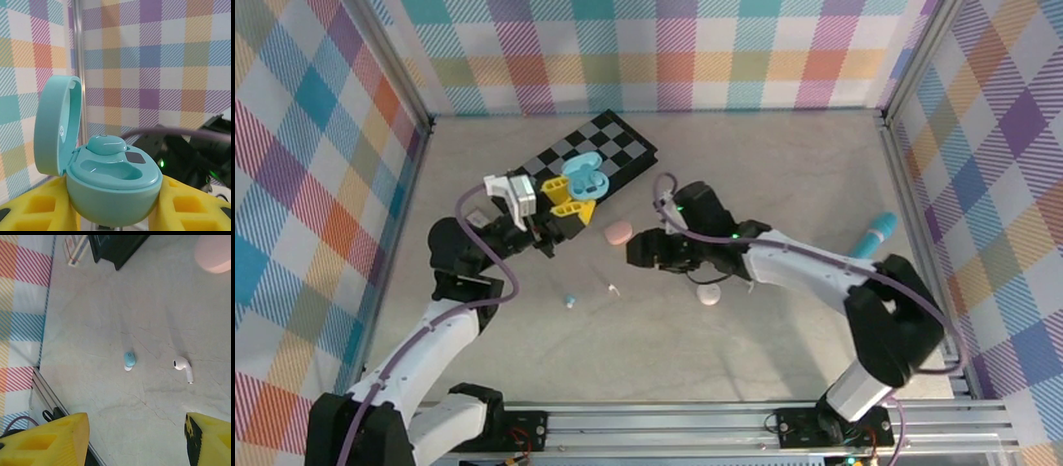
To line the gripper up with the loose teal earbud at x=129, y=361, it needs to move 0.8 centimetres left.
